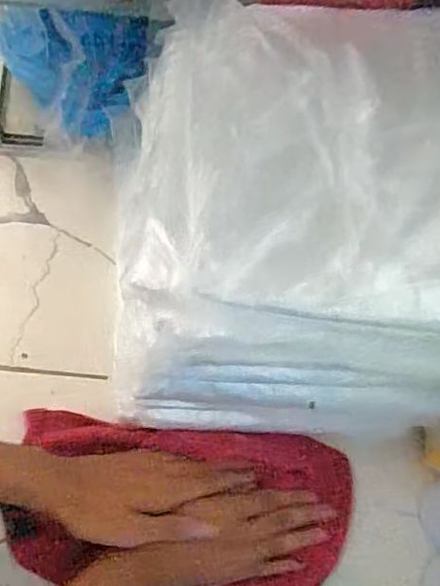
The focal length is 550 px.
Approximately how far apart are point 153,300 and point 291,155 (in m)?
0.114

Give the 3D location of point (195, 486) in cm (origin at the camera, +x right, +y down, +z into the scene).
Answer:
(-2.1, 15.7, 42.5)

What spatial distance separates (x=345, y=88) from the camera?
362 mm

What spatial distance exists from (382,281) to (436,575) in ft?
0.982

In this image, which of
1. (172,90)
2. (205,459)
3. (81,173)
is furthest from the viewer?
(81,173)

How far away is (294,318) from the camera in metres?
0.317

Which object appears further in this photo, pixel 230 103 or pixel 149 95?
pixel 149 95

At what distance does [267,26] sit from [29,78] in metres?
0.256

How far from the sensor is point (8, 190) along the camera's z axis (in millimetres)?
531

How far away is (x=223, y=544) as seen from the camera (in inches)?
16.89

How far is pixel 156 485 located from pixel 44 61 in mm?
378

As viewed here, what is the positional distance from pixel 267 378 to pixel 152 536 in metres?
0.148

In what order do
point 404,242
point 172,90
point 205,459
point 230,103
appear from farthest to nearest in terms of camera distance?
point 205,459, point 172,90, point 230,103, point 404,242

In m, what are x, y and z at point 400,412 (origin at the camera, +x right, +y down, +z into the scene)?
(0.130, 0.093, 0.426)

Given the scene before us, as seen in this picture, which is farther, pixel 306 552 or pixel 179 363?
pixel 306 552

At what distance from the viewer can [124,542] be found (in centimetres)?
38.2

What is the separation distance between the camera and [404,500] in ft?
1.604

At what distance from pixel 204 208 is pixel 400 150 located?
117 mm

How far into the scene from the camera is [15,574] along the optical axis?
0.411 m

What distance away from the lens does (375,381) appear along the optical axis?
0.381 m

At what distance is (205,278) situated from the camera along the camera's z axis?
1.030ft

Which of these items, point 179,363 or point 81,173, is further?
point 81,173

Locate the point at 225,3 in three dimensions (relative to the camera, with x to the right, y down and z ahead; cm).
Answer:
(-0.1, -17.5, 37.9)
